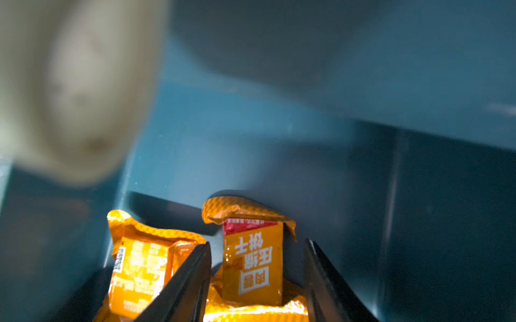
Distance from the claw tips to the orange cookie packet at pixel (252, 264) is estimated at 5 millimeters.
